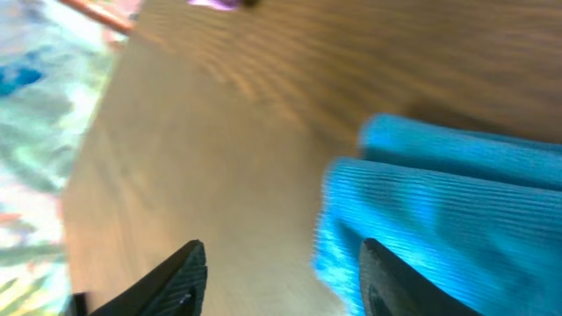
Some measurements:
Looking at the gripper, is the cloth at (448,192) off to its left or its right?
right
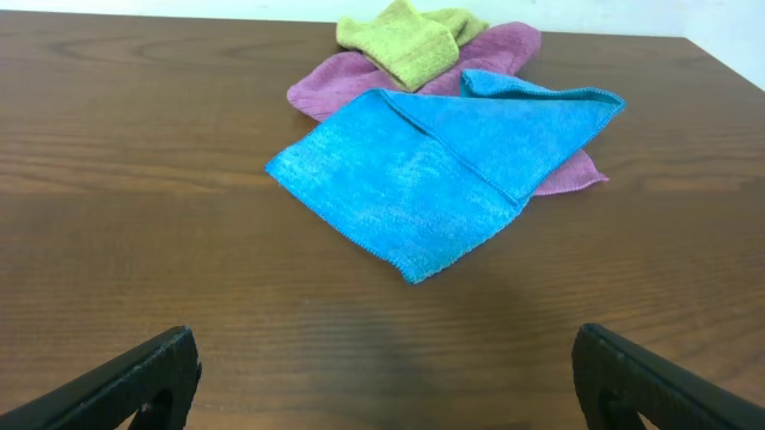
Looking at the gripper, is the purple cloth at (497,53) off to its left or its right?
right
